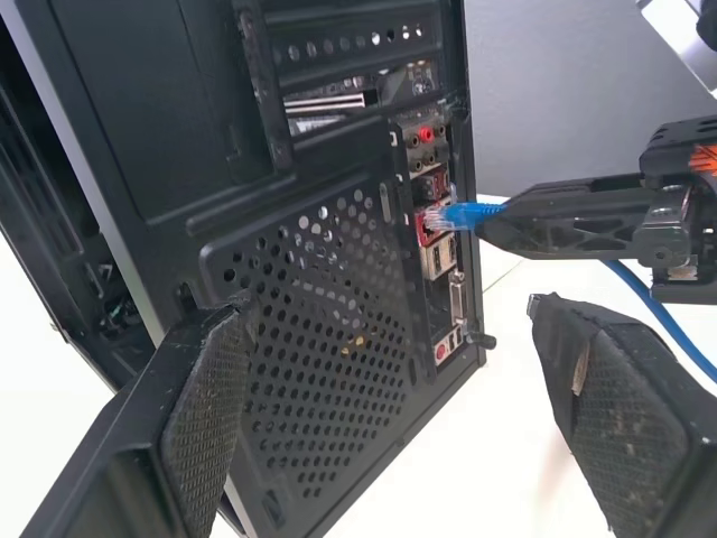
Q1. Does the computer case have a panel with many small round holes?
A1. Yes, it does

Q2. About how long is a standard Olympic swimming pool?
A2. 50 metres

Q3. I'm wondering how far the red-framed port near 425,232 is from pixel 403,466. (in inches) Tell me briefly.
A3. Close to 5.3 inches.

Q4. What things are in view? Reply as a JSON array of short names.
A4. ["black computer case", "blue cable", "black robot gripper holding the cable", "black gripper fingers at the photo's edge", "row of ports", "white surface", "grey wall"]

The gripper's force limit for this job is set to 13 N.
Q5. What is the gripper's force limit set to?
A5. 13 N

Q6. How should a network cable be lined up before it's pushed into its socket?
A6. Straight, with the clip side matching the socket

